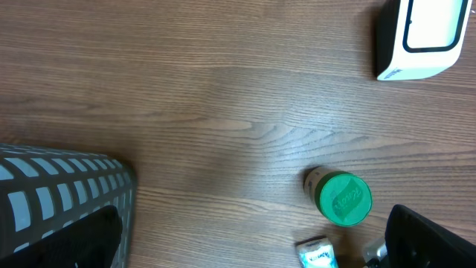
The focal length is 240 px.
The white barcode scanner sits thirty-six centimetres from the gripper's fingertips.
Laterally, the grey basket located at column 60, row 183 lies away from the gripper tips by fifteen centimetres left.
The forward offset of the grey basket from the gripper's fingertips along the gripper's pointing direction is nine centimetres.
